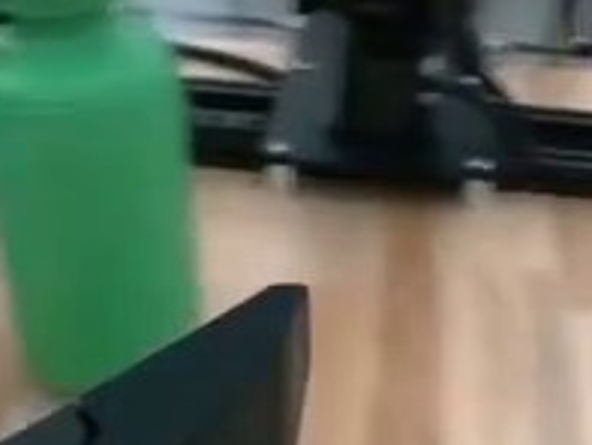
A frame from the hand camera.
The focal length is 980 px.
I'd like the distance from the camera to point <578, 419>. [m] 0.391 meters
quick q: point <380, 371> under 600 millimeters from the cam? yes
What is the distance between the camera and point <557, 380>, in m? 0.412 meters
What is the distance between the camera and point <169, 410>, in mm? 78 millimeters
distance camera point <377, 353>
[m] 0.426 meters
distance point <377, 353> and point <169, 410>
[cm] 35.4 centimeters
